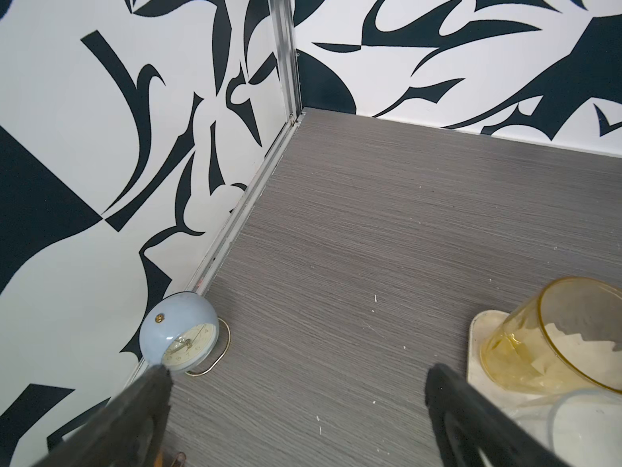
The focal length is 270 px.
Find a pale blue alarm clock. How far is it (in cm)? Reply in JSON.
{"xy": [181, 324], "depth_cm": 29.6}
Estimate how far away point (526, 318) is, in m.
0.229
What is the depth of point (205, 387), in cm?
34.0
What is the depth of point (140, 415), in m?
0.074
